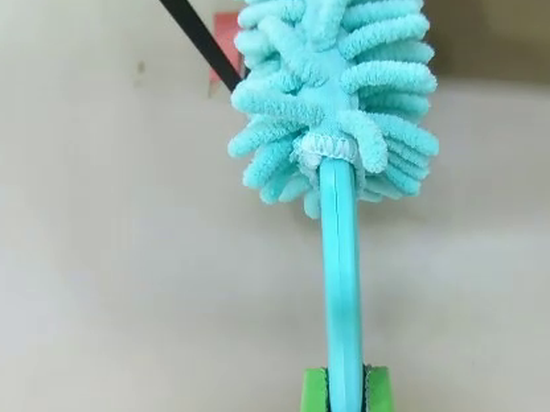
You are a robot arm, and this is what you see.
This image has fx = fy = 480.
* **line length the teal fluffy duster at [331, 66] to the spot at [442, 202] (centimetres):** 14.2
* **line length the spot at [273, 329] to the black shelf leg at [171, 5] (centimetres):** 16.9
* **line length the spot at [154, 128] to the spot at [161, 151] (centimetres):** 1.8
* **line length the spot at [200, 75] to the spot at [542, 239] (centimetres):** 22.7
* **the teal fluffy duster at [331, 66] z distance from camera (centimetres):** 12.9
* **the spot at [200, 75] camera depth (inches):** 11.9
